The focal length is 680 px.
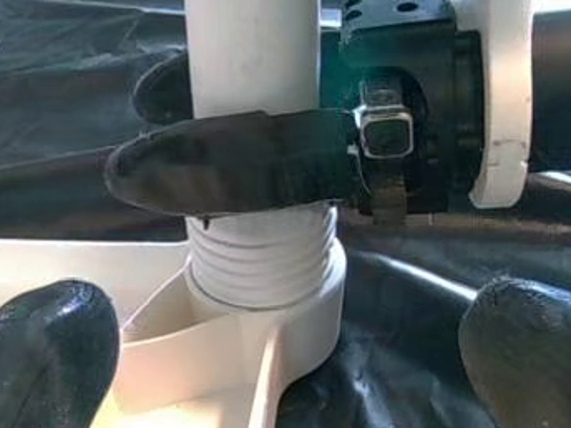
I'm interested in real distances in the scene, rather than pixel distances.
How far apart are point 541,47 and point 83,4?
44.6cm

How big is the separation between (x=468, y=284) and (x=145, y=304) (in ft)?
0.420

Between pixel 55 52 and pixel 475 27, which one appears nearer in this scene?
pixel 475 27

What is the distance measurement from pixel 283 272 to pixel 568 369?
0.134 metres

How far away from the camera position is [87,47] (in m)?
0.470

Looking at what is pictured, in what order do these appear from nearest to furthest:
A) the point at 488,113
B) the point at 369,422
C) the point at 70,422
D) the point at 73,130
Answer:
1. the point at 70,422
2. the point at 488,113
3. the point at 369,422
4. the point at 73,130

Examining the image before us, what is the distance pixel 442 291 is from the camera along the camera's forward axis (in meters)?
0.262

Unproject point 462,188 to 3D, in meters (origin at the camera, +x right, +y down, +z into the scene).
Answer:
(0.047, -0.007, 0.186)

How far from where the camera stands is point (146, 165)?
0.584ft

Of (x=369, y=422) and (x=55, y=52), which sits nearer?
(x=369, y=422)

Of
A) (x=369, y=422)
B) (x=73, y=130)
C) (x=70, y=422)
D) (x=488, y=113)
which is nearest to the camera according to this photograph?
(x=70, y=422)

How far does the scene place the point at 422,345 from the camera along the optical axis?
0.241 metres

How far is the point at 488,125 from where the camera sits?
170mm

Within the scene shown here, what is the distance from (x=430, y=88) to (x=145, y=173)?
2.99 inches

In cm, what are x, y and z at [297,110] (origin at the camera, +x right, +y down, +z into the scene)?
(0.3, -2.7, 18.4)

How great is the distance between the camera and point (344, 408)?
220mm

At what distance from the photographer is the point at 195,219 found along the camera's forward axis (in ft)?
0.683

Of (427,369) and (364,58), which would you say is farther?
(427,369)

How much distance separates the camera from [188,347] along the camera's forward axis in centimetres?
20.4

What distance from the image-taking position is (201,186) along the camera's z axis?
17.7 cm

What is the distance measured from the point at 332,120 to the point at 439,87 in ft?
0.089

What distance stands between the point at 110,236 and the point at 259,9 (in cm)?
15.9

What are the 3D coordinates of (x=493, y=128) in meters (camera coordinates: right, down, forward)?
(0.050, -0.020, 0.169)
